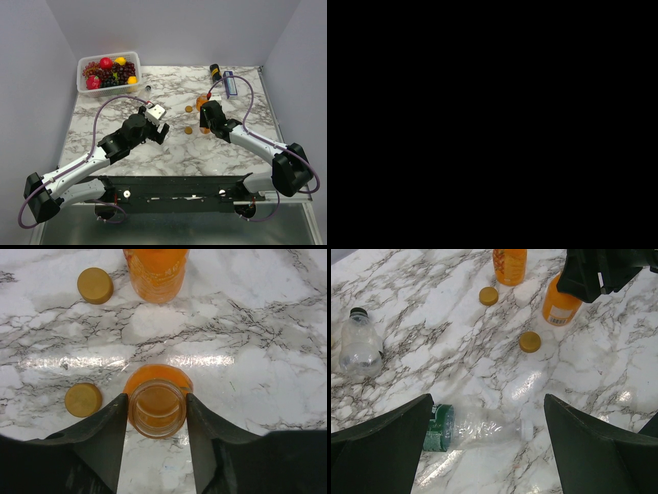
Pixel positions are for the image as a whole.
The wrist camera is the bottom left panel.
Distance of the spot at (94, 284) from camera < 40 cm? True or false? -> true
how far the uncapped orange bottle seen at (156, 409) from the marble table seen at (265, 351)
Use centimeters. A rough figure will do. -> roughly 18 cm
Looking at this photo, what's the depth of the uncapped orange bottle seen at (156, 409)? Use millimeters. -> Depth: 145 mm.
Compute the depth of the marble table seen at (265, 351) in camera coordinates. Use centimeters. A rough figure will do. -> Approximately 25 cm.
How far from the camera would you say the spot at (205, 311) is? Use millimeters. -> 246 mm from the camera.
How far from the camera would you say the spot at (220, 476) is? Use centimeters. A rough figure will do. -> I'd say 6 cm.
